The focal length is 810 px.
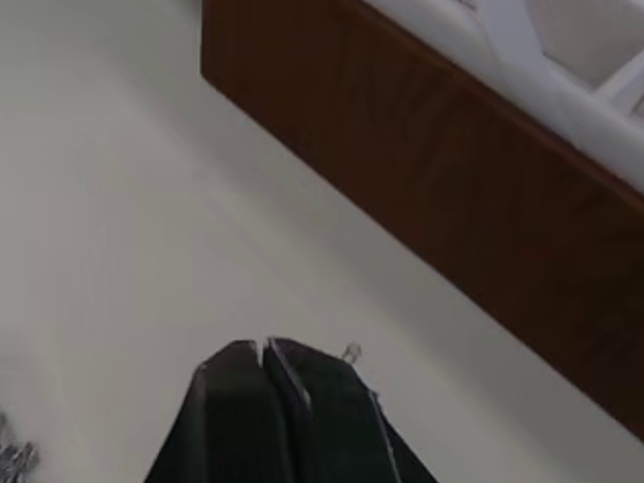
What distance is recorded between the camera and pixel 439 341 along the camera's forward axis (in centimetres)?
18.6

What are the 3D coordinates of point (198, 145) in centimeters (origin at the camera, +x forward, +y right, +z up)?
(21.0, -3.3, 2.5)

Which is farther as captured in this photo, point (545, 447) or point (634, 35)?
point (634, 35)

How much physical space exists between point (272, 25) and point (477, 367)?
0.302ft

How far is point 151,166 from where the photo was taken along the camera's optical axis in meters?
0.204

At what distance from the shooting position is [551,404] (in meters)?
0.182

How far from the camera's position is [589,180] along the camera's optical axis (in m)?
0.152

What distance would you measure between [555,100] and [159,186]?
9.5cm

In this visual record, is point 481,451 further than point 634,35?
No

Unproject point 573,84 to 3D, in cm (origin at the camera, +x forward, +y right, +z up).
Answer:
(15.4, 4.4, 2.8)

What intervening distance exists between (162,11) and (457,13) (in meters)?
0.106

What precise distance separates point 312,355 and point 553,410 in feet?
0.365

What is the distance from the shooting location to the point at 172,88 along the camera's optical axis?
0.722ft

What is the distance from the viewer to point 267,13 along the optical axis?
192 mm

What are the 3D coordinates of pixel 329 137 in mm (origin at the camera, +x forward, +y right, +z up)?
(200, 1, 25)

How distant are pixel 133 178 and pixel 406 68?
0.073 metres

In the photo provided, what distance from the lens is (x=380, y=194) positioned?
0.197m

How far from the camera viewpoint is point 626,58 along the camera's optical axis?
223mm

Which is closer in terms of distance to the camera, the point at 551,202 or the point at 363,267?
the point at 551,202

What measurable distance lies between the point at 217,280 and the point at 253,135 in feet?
0.152

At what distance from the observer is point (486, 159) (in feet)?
0.555
